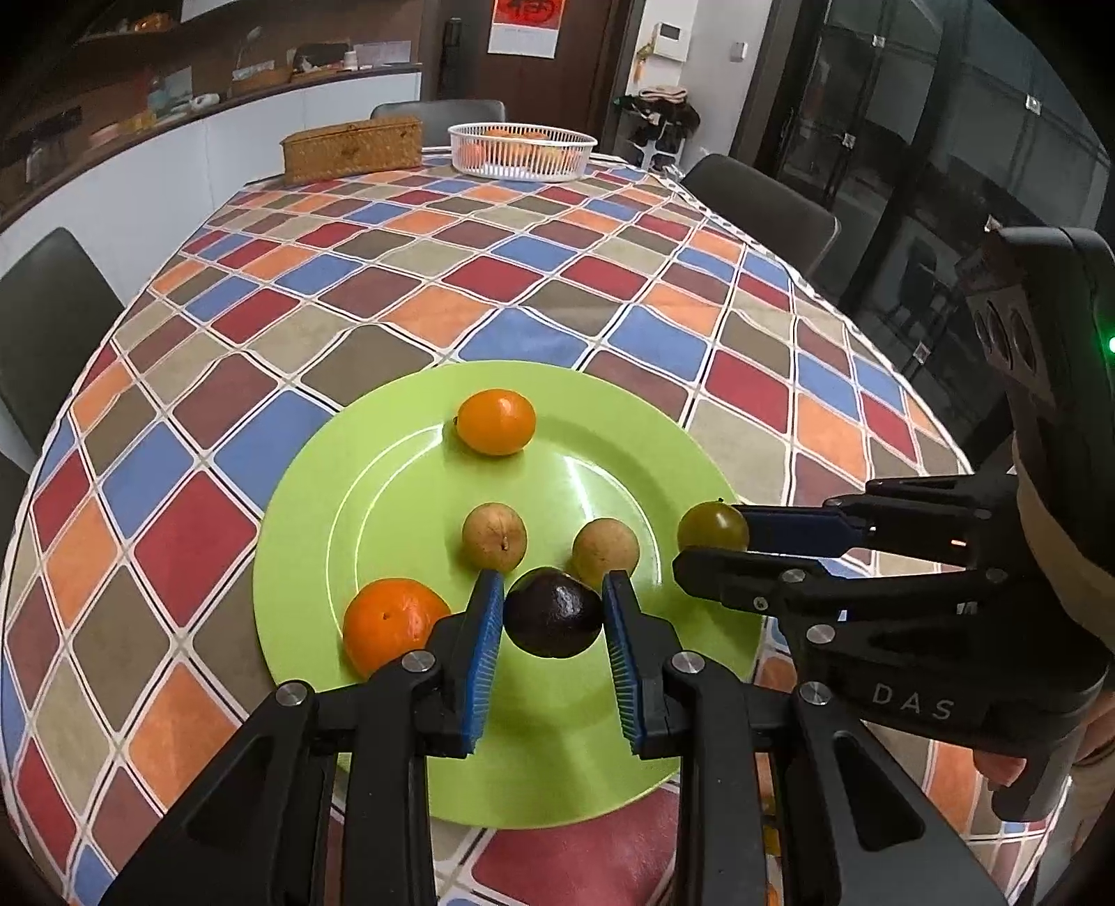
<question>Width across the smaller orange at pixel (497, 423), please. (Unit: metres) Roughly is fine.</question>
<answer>That'd be about 0.04 m.</answer>
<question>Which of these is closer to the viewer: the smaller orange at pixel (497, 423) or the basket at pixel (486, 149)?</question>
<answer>The smaller orange, it seems.</answer>
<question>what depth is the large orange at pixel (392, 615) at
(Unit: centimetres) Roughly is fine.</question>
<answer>Maybe 13 cm.</answer>
